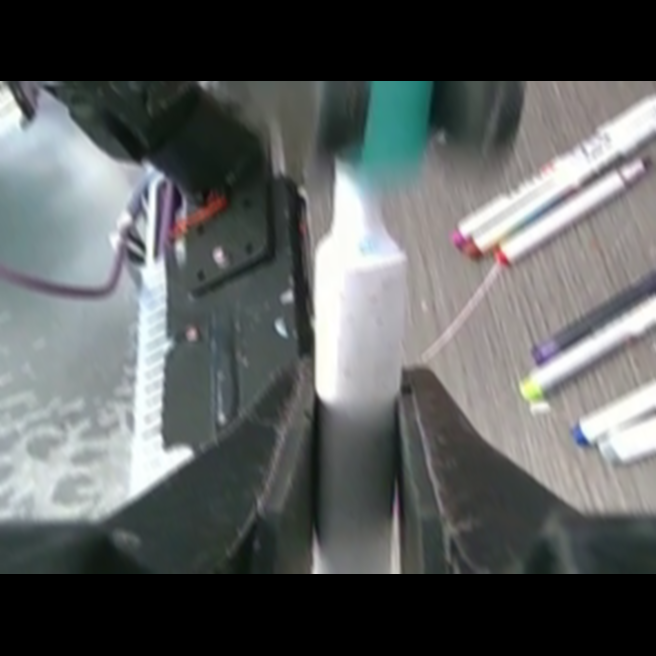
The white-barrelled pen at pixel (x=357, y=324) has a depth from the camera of 4.7 inches.
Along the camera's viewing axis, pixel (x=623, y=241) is 15.8 inches out.
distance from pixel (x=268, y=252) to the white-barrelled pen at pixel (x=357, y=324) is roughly 16.9 inches
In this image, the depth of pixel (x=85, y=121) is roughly 20.6 inches.
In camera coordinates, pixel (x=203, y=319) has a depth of 22.0 inches.
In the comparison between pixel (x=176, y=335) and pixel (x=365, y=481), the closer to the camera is pixel (x=365, y=481).
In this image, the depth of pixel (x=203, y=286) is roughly 22.3 inches.
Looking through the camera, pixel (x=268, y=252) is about 21.4 inches away.
